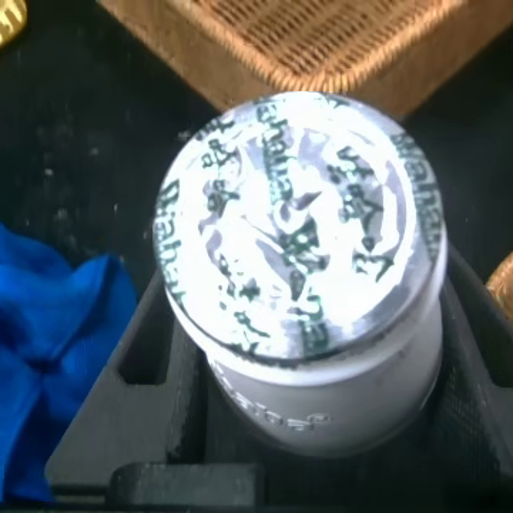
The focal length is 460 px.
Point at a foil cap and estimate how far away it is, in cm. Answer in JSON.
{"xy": [299, 221], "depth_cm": 6.4}
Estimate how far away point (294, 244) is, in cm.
6.3
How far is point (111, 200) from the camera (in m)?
0.254
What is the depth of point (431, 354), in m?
0.084
